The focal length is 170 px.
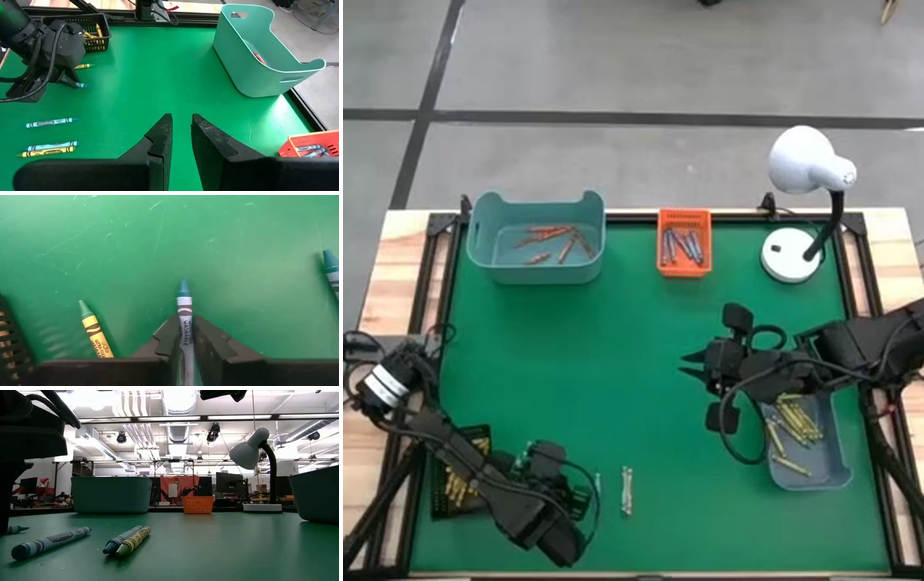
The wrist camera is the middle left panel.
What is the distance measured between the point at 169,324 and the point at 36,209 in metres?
0.13

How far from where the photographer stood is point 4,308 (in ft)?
0.39

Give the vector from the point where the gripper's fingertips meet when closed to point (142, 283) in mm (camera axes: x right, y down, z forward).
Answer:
(-29, -25, 3)

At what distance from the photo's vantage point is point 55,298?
0.395ft

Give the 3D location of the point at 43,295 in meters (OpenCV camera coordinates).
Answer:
(-0.092, 0.002, 0.122)

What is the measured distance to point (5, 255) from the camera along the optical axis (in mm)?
125

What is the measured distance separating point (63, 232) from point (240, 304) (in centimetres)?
13.0

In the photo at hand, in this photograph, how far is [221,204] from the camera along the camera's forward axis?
10.7 centimetres

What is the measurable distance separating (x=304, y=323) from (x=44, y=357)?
0.17 metres

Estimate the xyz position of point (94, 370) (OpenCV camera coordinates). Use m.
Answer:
(-0.016, 0.016, 0.035)

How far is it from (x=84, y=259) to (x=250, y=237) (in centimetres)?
11.0

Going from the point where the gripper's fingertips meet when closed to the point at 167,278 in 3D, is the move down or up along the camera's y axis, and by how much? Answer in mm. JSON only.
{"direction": "up", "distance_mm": 28}

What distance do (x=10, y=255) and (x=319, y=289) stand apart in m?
0.21

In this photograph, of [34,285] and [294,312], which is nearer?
[294,312]

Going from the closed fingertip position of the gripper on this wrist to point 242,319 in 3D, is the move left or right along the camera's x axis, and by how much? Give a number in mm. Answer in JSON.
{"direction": "right", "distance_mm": 34}

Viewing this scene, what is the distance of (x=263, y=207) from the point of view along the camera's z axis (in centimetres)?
10.4

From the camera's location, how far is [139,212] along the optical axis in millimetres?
114

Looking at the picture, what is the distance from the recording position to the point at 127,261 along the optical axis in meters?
0.11

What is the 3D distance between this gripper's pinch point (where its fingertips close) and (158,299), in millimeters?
23

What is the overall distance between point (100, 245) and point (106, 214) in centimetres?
2.2

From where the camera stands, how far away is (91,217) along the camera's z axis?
0.385 ft

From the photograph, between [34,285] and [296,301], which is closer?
[296,301]

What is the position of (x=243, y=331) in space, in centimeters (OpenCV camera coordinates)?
(4.5, 2.4, 10.5)

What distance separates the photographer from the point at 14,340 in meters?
0.11
